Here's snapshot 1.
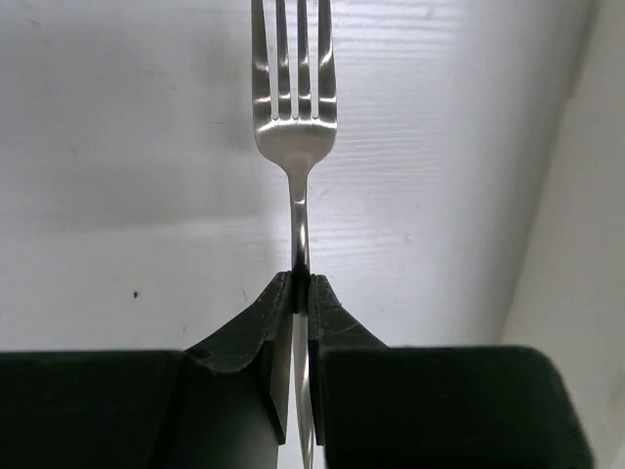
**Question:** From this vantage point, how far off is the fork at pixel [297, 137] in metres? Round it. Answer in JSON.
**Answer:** {"estimate_m": 0.13}

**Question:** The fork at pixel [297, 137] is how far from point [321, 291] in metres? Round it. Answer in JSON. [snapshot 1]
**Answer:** {"estimate_m": 0.05}

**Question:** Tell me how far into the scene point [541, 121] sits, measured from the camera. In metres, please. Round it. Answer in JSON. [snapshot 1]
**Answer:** {"estimate_m": 0.18}

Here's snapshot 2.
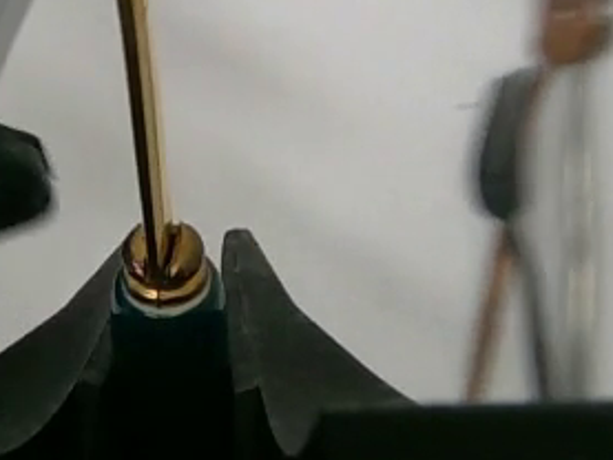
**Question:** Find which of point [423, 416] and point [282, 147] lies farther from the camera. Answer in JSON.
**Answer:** {"estimate": "point [282, 147]"}

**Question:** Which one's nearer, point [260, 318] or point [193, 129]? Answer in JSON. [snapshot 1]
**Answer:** {"estimate": "point [260, 318]"}

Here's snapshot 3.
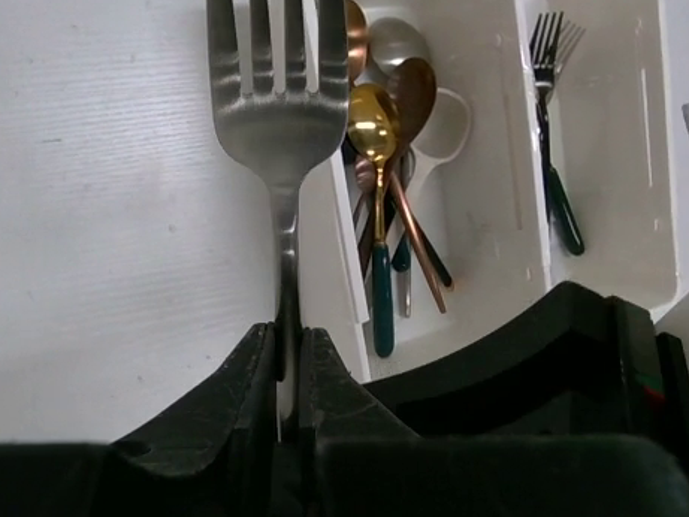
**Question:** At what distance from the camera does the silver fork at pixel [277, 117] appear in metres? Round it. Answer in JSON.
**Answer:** {"estimate_m": 0.13}

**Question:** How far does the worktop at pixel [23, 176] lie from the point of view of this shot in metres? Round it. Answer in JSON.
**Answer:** {"estimate_m": 0.31}

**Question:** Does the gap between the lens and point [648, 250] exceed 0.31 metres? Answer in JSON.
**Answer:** {"estimate": true}

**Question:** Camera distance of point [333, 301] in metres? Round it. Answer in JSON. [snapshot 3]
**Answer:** {"estimate_m": 0.32}

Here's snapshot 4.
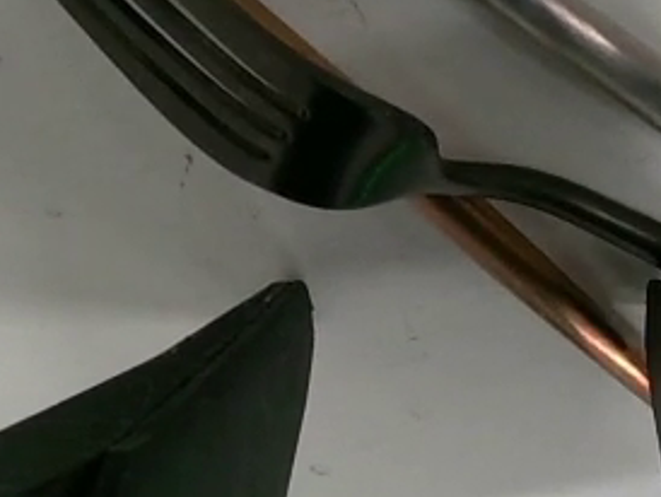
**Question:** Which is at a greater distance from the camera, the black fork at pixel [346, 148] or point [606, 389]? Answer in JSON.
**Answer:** {"estimate": "point [606, 389]"}

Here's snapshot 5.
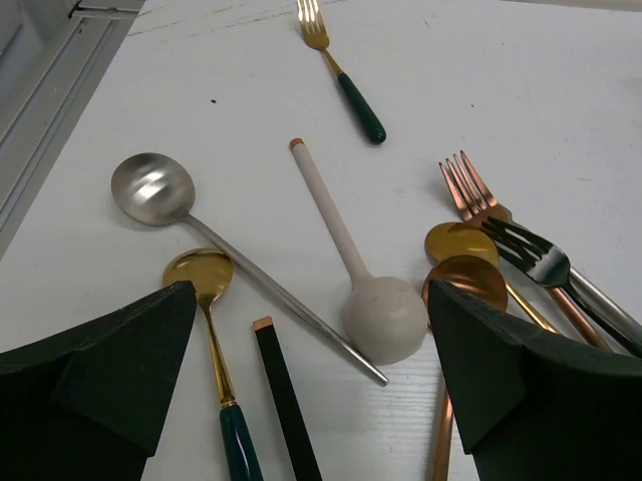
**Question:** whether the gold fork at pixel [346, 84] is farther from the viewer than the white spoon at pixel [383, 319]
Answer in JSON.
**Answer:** {"estimate": true}

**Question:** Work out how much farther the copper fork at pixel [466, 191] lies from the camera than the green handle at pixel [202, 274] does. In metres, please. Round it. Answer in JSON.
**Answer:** {"estimate_m": 0.05}

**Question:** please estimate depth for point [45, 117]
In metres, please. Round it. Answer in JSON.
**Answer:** {"estimate_m": 0.32}

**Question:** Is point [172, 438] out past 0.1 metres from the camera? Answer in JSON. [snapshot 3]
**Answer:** {"estimate": false}

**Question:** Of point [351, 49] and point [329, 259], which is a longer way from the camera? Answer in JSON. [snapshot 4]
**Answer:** {"estimate": "point [329, 259]"}

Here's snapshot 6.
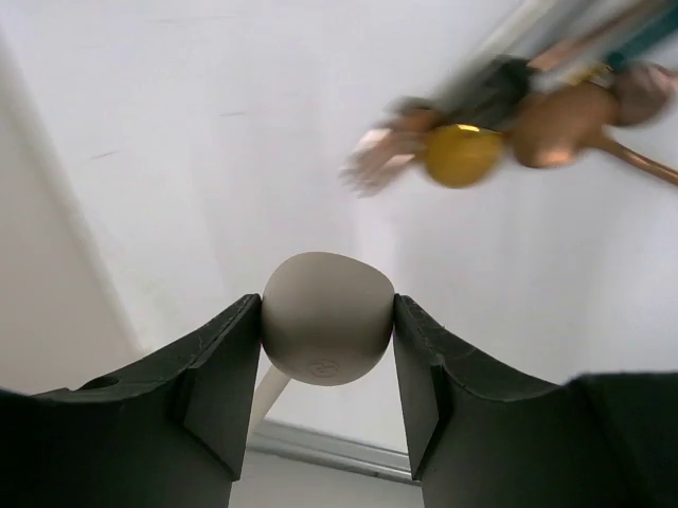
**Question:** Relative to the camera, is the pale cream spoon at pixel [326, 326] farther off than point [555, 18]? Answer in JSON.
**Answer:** {"estimate": false}

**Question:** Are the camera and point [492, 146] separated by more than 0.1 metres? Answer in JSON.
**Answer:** {"estimate": true}

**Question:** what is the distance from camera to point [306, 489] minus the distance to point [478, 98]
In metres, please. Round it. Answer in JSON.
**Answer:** {"estimate_m": 0.32}

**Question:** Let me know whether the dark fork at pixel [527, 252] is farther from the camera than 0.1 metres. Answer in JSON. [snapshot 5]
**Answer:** {"estimate": true}

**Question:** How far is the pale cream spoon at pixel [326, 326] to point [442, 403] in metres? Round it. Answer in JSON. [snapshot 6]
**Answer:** {"estimate_m": 0.05}

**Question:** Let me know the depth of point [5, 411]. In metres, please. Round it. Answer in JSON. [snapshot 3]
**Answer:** {"estimate_m": 0.31}

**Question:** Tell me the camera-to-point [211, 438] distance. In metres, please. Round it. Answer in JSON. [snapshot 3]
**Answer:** {"estimate_m": 0.08}

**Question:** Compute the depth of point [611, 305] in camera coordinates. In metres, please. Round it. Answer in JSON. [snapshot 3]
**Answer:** {"estimate_m": 0.14}

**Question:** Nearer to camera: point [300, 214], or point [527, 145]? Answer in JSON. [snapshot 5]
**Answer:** {"estimate": "point [300, 214]"}

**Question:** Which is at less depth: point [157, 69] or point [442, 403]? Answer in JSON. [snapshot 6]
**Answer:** {"estimate": "point [442, 403]"}

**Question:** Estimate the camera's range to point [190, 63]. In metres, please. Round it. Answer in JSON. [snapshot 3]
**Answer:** {"estimate_m": 0.35}

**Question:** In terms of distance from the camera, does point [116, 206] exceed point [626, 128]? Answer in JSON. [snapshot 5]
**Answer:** {"estimate": false}

